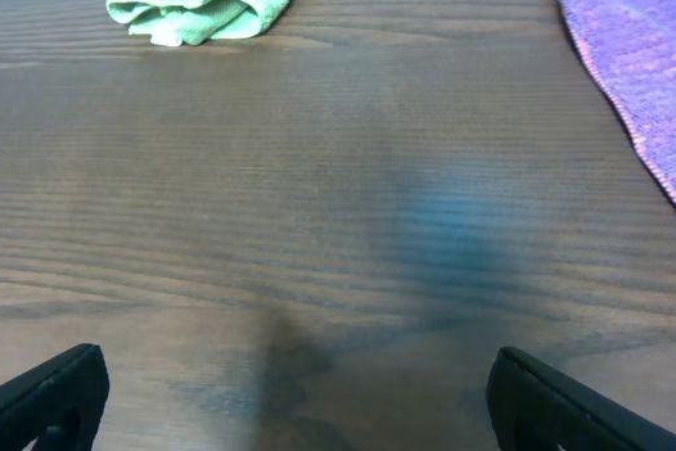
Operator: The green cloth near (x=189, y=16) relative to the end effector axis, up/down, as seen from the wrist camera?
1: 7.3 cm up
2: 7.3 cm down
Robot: 1
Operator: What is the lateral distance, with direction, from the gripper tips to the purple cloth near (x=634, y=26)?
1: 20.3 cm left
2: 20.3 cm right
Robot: 2
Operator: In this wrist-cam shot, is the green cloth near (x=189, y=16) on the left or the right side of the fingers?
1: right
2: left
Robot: 2
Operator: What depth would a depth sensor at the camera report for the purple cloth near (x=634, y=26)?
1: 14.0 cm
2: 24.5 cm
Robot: 2
